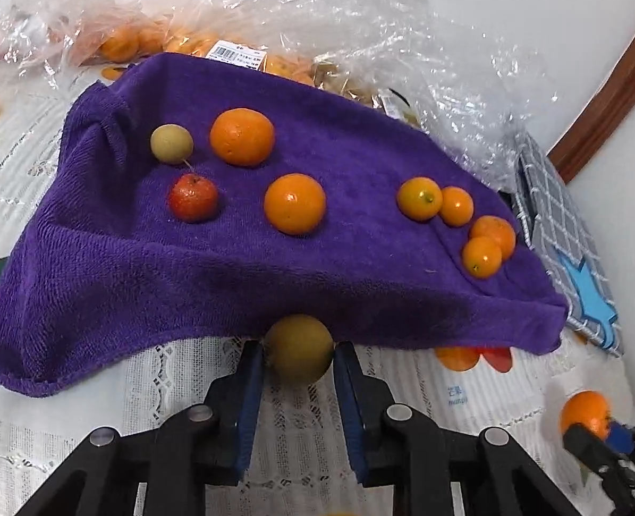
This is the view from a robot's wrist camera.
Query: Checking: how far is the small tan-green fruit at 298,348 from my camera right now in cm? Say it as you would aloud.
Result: eleven centimetres
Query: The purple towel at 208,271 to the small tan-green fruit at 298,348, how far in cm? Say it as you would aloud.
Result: four centimetres
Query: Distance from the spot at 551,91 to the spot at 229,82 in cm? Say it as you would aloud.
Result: thirty-three centimetres
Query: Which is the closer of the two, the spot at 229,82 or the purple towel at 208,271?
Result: the purple towel at 208,271
